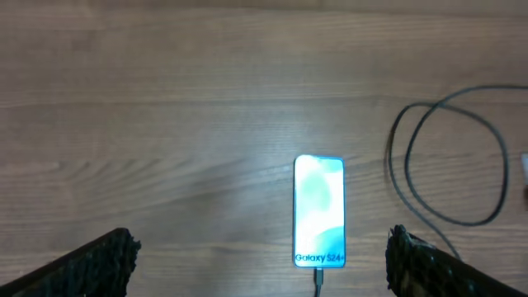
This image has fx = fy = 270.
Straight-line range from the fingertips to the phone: 31.2 centimeters.
